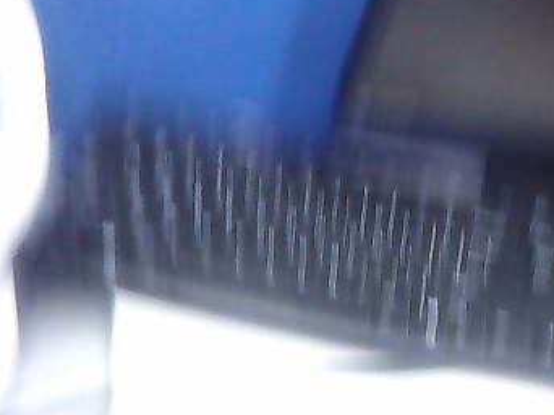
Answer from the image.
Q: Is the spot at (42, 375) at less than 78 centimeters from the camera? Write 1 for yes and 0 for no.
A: 1
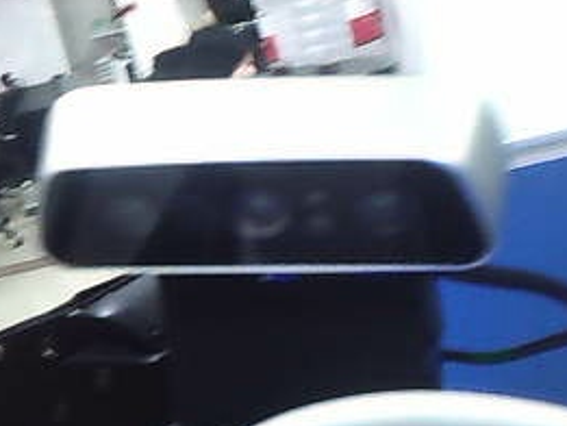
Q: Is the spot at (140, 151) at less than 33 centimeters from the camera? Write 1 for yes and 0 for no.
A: 1
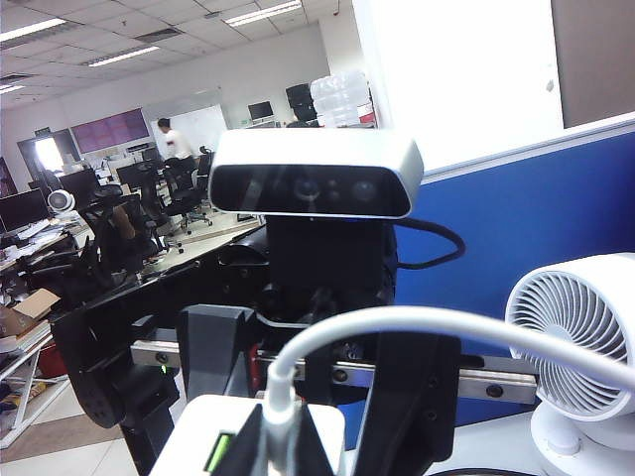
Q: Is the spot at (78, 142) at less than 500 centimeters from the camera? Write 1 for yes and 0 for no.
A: 0
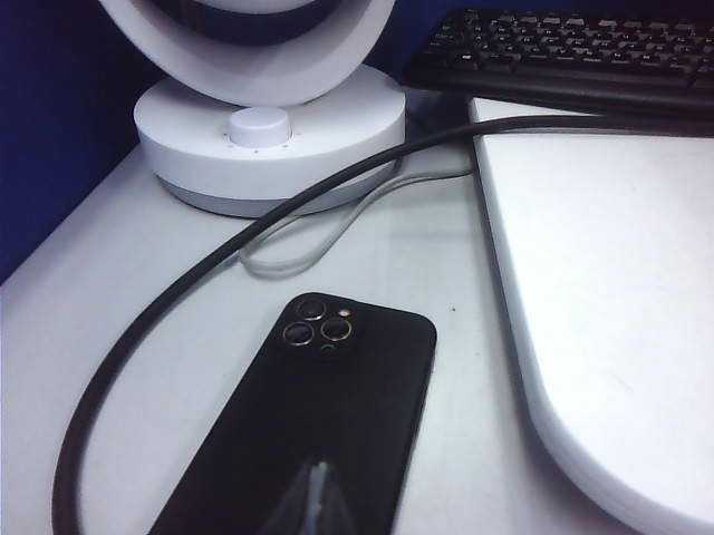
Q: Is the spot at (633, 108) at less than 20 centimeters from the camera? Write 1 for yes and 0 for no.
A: 0
